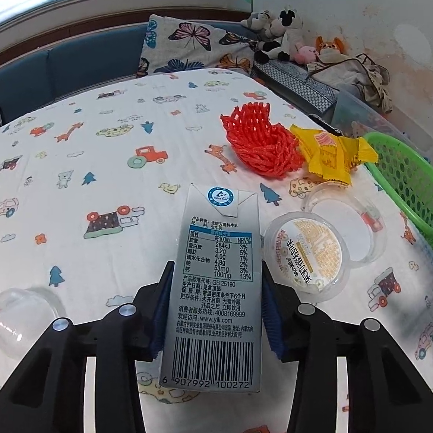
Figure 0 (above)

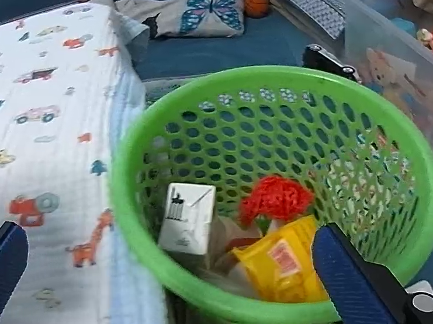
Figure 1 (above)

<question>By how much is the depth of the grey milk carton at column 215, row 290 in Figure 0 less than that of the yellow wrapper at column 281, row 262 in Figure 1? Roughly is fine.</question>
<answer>185mm</answer>
